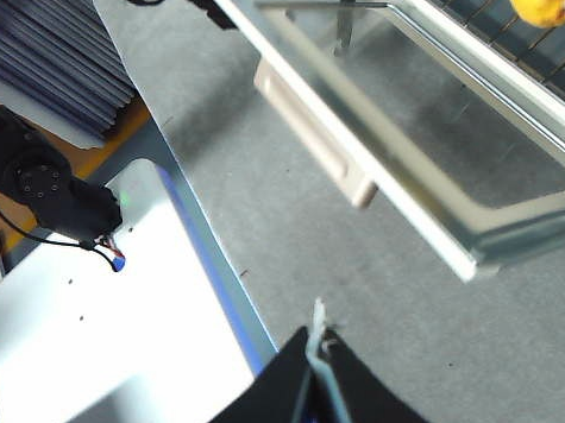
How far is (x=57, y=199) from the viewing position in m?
0.527

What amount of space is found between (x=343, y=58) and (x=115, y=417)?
1.320 ft

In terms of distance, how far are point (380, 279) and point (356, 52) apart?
22.3cm

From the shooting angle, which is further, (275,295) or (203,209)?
(203,209)

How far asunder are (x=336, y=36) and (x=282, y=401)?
0.426 m

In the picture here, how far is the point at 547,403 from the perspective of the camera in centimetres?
32.9

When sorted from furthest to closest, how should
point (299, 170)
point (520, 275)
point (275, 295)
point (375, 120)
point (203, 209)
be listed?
point (203, 209)
point (299, 170)
point (275, 295)
point (520, 275)
point (375, 120)

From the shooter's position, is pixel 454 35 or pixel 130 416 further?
pixel 130 416

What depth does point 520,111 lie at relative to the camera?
0.386 meters

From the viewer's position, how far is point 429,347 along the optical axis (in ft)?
1.246

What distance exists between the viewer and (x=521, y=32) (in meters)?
0.422

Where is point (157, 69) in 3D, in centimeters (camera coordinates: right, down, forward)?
(-14.6, -16.7, 65.5)

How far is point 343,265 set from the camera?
440 millimetres

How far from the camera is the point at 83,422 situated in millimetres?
530

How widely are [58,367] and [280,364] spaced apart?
540mm

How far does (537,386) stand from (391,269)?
132 millimetres

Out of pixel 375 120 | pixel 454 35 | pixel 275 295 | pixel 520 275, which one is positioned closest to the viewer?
pixel 375 120

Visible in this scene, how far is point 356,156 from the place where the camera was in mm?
283

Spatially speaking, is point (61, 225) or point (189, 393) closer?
point (189, 393)

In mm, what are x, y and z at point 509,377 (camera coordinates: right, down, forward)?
(151, 111, 346)

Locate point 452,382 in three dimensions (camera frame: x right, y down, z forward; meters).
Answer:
(0.118, 0.119, 0.363)

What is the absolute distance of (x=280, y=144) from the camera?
1.704 ft

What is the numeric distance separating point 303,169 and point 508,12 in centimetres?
21.3
